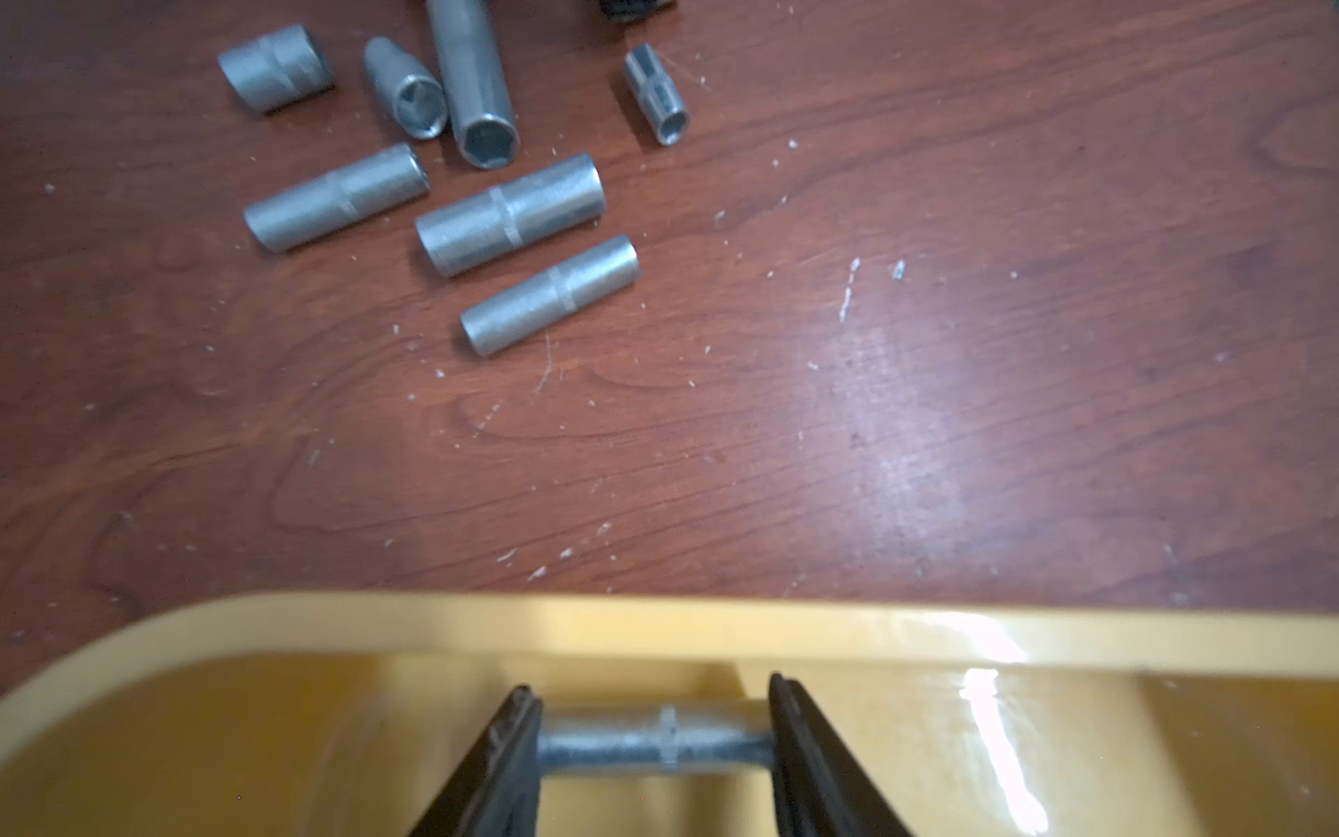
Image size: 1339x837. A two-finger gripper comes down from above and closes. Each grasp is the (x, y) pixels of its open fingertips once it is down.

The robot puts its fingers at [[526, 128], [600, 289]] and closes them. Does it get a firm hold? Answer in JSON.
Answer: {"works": false, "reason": "blocked"}

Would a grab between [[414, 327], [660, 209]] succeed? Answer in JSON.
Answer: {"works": false, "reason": "slips"}

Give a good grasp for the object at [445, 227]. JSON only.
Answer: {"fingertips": [[409, 273], [627, 177]]}

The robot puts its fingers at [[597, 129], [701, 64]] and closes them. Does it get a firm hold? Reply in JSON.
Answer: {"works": true}

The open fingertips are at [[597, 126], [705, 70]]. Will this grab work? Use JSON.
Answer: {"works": true}

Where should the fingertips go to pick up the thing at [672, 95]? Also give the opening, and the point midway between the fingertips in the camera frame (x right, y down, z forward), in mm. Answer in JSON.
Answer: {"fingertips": [[602, 124], [704, 76]], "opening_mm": 33, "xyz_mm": [-2, -88, 135]}

